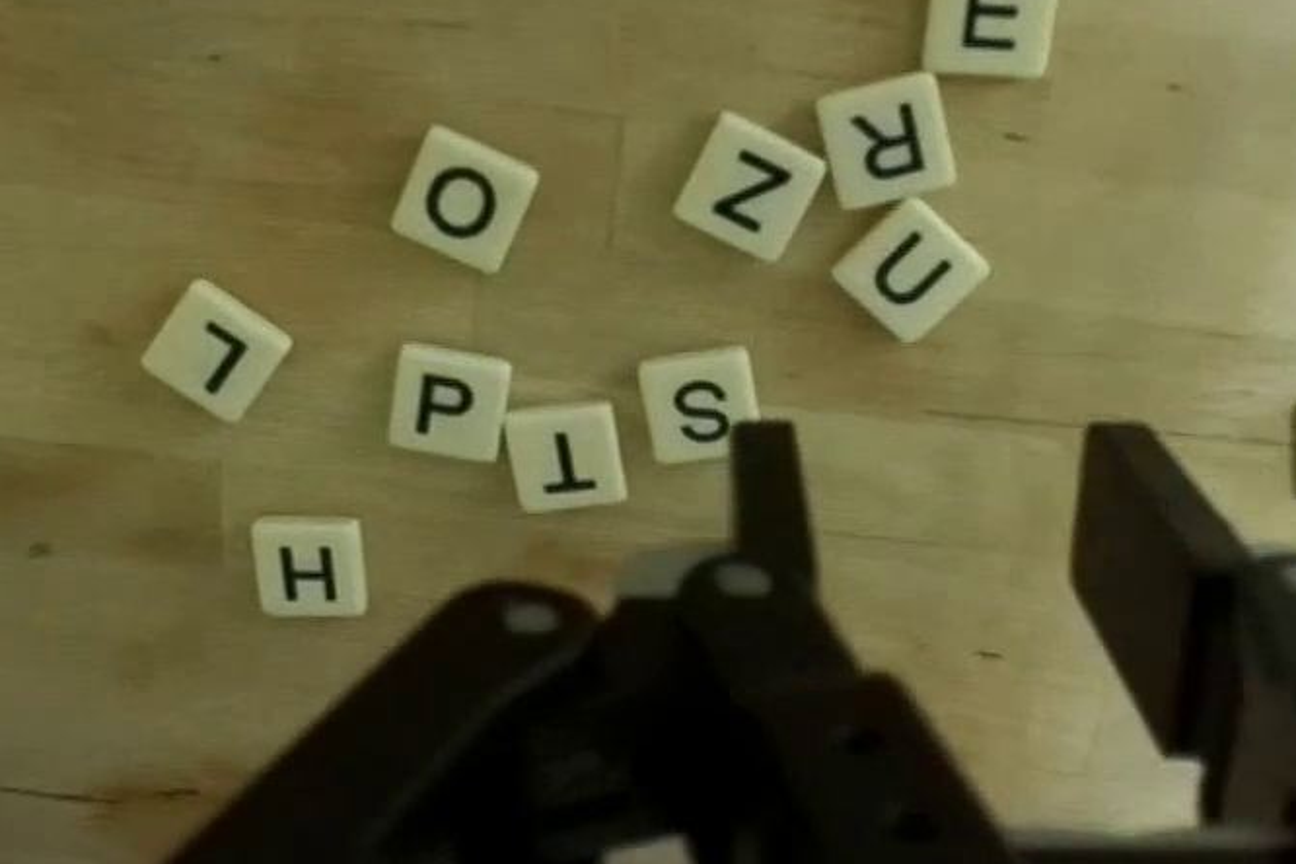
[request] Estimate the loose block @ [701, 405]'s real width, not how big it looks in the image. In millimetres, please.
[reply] My estimate is 19 mm.
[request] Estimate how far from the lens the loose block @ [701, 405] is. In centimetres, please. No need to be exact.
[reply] It's about 24 cm away.
